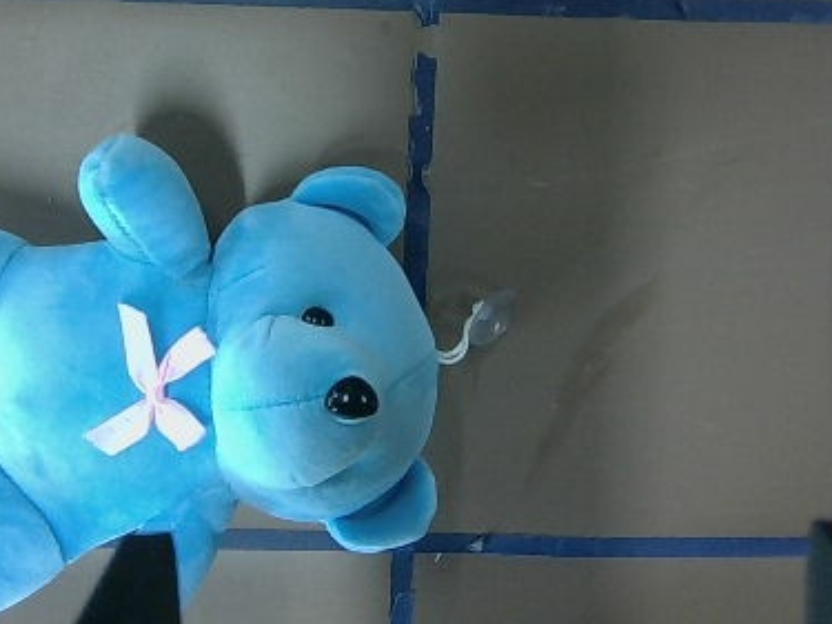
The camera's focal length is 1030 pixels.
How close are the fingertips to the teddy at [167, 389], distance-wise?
Roughly 24.5 cm.
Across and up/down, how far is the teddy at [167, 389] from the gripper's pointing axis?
10.3 cm left, 4.4 cm down.
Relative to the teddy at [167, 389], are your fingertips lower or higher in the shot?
Lower.
